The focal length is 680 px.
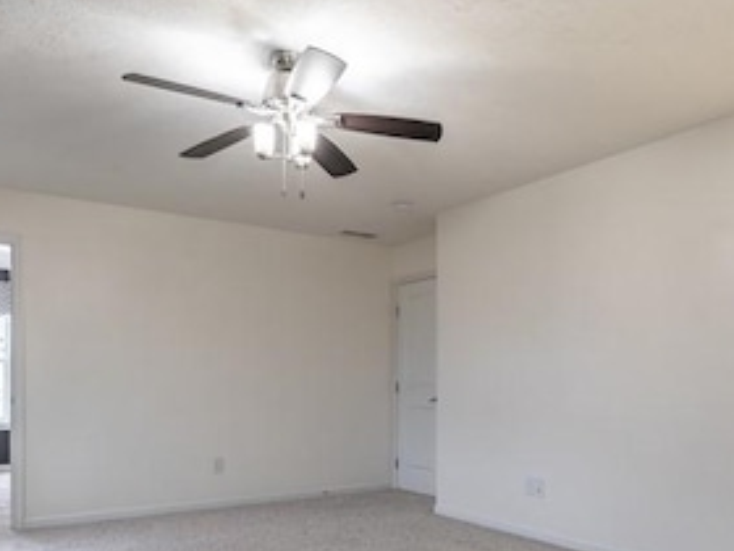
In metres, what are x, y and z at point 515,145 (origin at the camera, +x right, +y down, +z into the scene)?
(0.87, -0.73, 3.96)

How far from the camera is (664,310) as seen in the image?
3573 millimetres

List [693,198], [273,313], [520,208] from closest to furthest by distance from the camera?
[693,198]
[520,208]
[273,313]

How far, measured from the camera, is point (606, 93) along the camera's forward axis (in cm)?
319

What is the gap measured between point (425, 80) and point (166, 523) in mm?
3767

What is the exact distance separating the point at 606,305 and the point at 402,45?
199 cm

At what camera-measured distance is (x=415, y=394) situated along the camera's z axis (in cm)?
643

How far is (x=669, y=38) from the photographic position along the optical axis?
2.65 metres

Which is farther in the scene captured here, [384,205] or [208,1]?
[384,205]

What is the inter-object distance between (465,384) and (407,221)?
5.03 feet

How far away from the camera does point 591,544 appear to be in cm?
383

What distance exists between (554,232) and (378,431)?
119 inches

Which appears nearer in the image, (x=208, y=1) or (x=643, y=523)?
(x=208, y=1)

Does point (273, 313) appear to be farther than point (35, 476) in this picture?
Yes

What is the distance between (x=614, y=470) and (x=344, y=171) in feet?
7.46

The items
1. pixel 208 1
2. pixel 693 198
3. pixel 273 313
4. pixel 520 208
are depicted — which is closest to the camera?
pixel 208 1

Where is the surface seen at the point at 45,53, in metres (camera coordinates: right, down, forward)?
(-1.27, -0.87, 3.16)

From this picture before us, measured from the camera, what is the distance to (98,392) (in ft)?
18.0

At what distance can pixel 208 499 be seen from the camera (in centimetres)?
574

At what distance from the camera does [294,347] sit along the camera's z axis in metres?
6.29

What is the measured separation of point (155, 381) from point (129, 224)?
4.08 feet

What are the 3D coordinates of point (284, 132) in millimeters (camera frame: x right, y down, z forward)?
(-337, -617, 3266)

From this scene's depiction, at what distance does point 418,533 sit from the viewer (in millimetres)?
4496
